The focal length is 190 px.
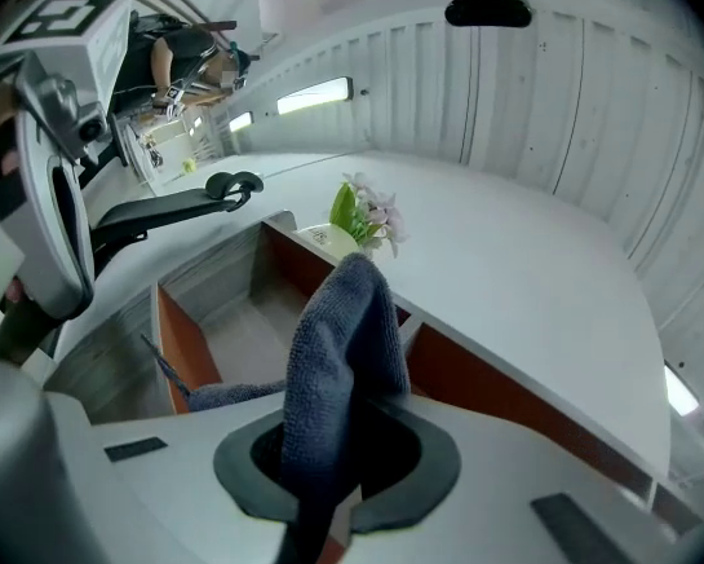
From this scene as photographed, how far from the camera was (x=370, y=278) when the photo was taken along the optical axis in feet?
0.274

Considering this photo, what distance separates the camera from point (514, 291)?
1.079 ft

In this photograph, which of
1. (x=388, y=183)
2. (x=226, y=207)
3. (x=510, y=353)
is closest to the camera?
(x=510, y=353)

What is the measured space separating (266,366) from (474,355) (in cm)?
27.3

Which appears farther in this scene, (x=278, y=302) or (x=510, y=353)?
(x=278, y=302)

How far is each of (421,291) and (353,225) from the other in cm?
16.8

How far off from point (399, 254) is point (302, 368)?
0.391 metres

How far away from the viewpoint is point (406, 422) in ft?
0.207

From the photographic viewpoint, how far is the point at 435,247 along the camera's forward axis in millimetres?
441

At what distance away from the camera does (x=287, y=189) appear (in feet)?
2.848

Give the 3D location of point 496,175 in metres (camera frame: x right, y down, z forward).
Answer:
(0.993, -0.739, 1.090)

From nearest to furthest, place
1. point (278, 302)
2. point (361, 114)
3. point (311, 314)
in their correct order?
1. point (311, 314)
2. point (278, 302)
3. point (361, 114)

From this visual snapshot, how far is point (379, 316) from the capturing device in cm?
8.3

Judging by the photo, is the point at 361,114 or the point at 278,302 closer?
the point at 278,302

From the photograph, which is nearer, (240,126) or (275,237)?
(275,237)

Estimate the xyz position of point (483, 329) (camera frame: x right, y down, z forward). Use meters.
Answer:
(0.213, 0.074, 0.278)

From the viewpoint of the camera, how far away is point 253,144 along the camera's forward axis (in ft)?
8.890

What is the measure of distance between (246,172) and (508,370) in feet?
2.569

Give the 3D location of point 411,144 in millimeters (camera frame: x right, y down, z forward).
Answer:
(516, -1188, 1473)

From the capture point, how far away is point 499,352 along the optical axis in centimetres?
24.6

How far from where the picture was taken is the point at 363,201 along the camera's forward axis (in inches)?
12.02

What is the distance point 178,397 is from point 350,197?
0.330 m

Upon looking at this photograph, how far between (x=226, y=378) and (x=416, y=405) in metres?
0.300
